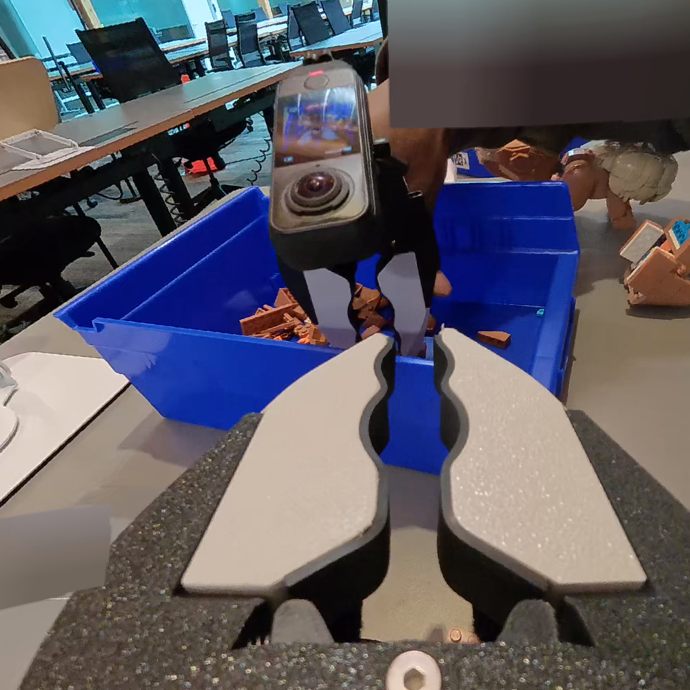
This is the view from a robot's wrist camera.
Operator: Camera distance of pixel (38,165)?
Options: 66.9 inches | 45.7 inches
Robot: 66.9 inches
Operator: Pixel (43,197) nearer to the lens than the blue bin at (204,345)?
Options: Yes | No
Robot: No
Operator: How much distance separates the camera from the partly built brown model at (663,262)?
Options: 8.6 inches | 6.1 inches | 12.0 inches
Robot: 12.0 inches
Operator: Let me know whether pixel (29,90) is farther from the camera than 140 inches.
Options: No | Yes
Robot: No
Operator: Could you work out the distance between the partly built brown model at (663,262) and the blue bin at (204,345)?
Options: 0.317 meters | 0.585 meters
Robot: 0.317 meters
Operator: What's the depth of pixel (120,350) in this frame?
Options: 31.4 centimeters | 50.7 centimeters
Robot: 31.4 centimeters
